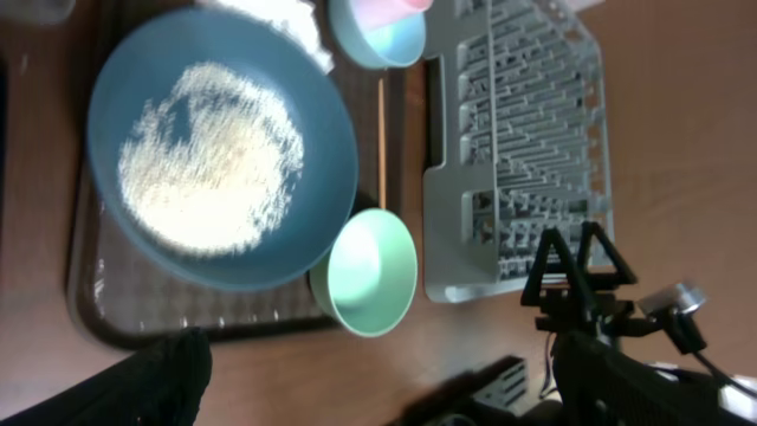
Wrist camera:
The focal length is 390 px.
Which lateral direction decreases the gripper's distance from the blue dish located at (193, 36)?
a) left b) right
a)
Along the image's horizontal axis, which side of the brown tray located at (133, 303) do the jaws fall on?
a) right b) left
a)
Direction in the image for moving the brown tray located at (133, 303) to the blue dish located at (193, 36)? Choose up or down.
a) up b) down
a)
